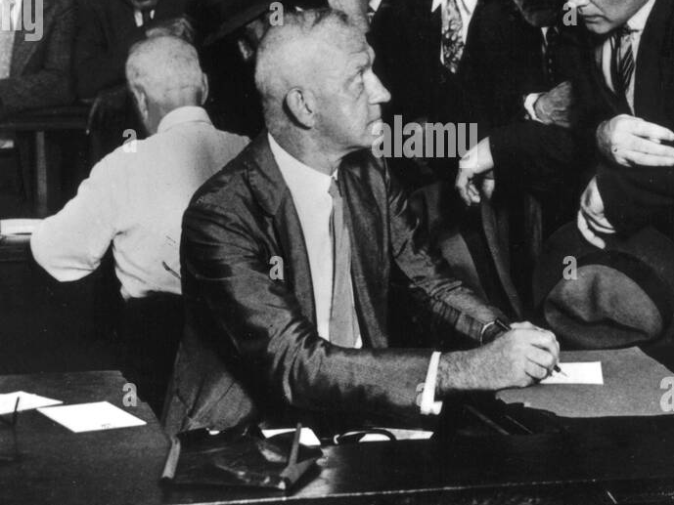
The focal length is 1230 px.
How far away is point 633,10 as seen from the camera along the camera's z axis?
373 centimetres

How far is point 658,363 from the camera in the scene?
2.82 m

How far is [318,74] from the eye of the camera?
3023 mm

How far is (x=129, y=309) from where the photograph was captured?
391cm

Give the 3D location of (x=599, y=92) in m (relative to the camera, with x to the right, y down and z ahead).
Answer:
(0.83, -0.51, 3.82)

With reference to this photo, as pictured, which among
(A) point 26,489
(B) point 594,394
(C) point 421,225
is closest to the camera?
(A) point 26,489

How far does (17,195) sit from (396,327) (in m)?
1.58

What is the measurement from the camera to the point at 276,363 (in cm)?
271

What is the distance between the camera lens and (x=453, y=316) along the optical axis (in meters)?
3.07

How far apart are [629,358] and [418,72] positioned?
148 centimetres

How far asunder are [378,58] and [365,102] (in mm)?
994

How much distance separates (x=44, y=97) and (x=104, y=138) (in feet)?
0.88

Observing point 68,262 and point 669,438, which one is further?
point 68,262

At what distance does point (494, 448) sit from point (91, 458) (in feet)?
2.44

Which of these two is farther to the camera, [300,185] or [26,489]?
[300,185]

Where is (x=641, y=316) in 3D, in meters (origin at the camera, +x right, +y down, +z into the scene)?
(0.95, 0.20, 3.78)

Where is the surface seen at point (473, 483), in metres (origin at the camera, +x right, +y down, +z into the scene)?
(0.24, 0.40, 2.15)

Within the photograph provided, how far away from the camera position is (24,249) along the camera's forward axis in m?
4.01

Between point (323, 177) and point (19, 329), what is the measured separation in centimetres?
140

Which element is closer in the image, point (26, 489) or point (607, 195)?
point (26, 489)

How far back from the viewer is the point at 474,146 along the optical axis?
4.00 meters

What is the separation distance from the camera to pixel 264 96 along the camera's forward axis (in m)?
3.07

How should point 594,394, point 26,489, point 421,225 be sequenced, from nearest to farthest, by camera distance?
point 26,489 → point 594,394 → point 421,225
